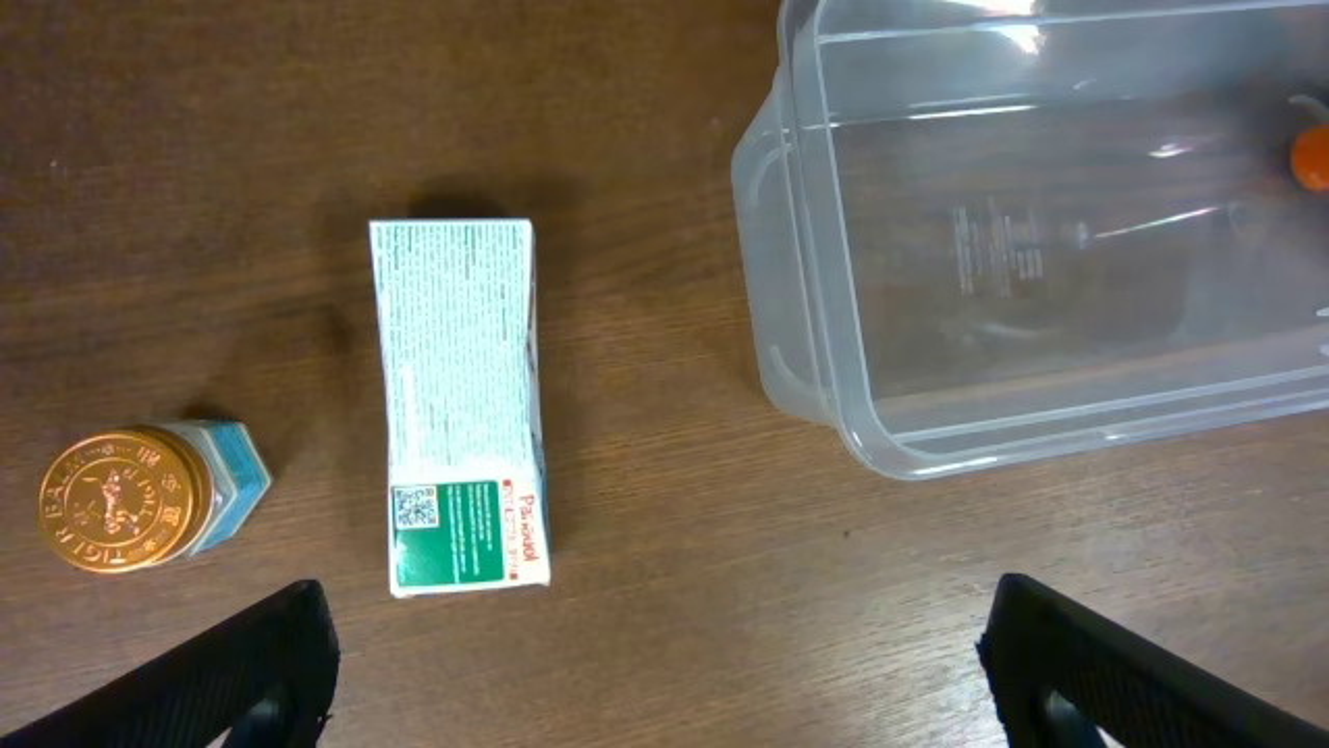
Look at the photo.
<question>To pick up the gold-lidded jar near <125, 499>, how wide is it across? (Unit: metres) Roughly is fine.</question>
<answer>~0.04 metres.</answer>
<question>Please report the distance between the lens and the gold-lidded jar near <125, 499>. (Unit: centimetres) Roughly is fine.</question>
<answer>~18 centimetres.</answer>
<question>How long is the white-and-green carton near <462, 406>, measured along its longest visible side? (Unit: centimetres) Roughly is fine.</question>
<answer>~12 centimetres.</answer>
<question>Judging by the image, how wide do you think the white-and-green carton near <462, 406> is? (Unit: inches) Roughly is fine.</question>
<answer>~2 inches.</answer>
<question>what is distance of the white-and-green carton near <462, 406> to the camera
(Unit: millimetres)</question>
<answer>~214 millimetres.</answer>
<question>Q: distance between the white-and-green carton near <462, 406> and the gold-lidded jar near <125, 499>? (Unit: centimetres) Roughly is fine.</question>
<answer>~9 centimetres.</answer>
